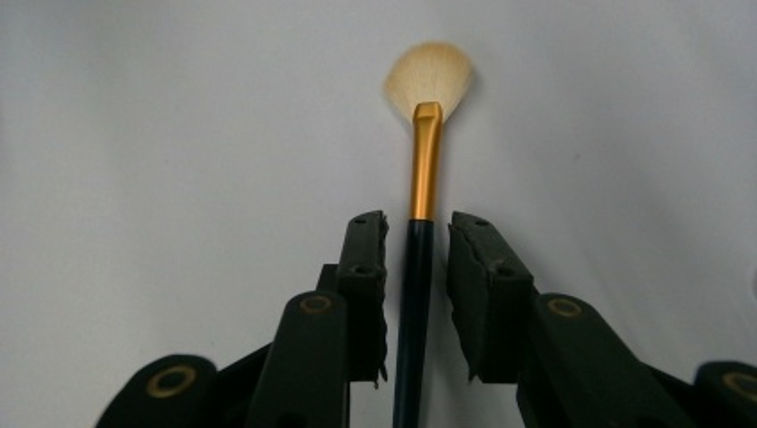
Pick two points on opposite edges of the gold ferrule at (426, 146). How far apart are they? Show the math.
True size ≈ 3.3 cm
Edges: (425, 218), (428, 104)
Apparent size = √((428 - 425)² + (218 - 104)²) = 114 px
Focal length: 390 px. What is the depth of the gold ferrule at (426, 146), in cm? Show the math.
Depth = focal length × true size / apparent size = 390 × 3.3 / 114 = 11.3 cm
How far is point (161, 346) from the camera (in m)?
0.119
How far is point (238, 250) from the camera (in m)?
0.121
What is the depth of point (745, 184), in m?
0.104
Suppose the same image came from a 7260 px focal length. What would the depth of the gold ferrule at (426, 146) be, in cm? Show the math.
Depth = focal length × true size / apparent size = 7260 × 3.3 / 114 = 210.2 cm
